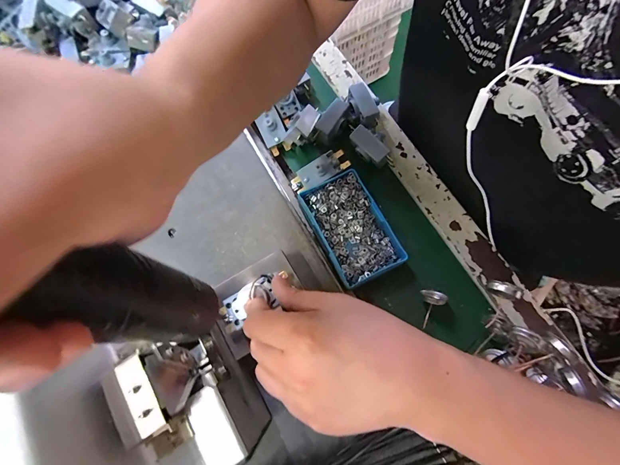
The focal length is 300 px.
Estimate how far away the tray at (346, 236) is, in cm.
32.2
